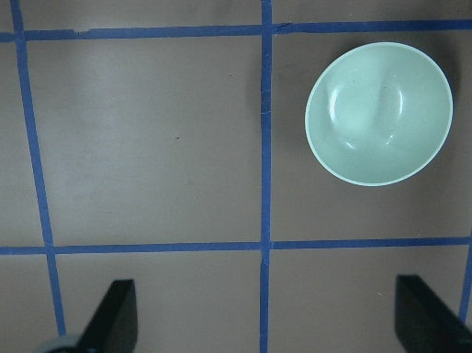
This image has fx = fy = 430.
Operator: For the next grasp on the green bowl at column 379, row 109, shift left or shift right? Use a full sentence.
Robot: Relative to the end effector, the green bowl falls on the right.
Operator: Along the gripper's pointing direction, how far is the fingertip plane from the green bowl? Use a full sentence.
Robot: Projected onto the approach axis, the distance from the fingertips to the green bowl comes to 29.0 cm.
Operator: Which way, up or down in its own camera frame, should the end effector shift to point directly at the green bowl? Use a full sentence.
Robot: For the fingers to point right at the green bowl, the wrist-cam view says move up.
